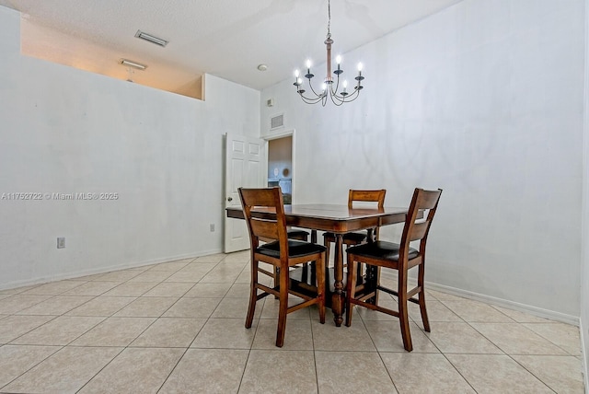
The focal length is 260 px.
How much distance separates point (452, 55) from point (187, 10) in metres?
2.70

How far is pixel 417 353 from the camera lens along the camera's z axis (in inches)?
62.9

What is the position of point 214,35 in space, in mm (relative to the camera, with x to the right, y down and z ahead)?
(-951, -1929, 3135)

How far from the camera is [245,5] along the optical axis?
8.55 ft

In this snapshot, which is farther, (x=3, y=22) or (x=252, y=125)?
(x=252, y=125)

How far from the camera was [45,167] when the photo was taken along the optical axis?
9.43 ft

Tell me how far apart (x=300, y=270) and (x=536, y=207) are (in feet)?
6.70

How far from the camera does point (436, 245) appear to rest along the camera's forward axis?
8.80 ft

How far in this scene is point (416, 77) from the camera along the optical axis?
2.84m

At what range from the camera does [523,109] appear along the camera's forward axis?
2199mm

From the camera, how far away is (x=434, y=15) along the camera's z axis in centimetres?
271

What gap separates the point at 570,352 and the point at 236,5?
3800mm

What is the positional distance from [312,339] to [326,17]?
304 cm

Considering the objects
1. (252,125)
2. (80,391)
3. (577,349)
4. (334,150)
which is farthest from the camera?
(252,125)

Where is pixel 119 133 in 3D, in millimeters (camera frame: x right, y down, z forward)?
(-2244, -807, 3359)

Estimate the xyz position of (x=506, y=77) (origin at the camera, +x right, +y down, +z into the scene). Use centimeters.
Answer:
(184, -104, 228)

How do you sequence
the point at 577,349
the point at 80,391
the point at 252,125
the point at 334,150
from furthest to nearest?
1. the point at 252,125
2. the point at 334,150
3. the point at 577,349
4. the point at 80,391

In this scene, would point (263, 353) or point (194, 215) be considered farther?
point (194, 215)

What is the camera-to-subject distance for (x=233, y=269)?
3375mm

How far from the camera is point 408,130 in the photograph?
289 centimetres

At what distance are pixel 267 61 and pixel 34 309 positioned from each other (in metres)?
3.73

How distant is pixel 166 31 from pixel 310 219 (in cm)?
294
